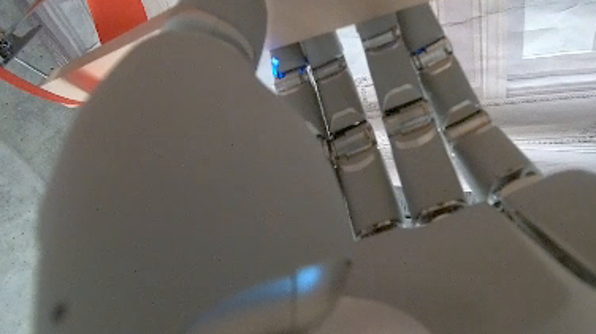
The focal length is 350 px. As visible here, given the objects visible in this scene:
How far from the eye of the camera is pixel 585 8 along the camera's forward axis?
1.447 ft

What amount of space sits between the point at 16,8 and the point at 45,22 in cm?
10.7

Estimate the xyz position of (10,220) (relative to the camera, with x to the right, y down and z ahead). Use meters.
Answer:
(-0.670, 0.113, 0.867)

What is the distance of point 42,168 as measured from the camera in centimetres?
92.6

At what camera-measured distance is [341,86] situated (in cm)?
13.1

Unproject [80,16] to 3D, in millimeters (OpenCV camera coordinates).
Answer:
(-475, -305, 785)

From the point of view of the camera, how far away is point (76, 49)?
0.858 metres

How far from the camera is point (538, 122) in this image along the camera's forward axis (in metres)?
0.563

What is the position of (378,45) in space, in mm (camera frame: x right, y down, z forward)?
(28, -39, 119)

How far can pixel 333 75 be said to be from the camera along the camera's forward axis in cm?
13.2

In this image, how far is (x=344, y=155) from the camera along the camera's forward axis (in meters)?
0.122

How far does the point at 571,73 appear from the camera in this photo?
499 mm

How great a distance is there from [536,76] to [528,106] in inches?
2.03

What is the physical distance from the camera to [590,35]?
0.458 metres

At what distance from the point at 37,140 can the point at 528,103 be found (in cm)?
108.8
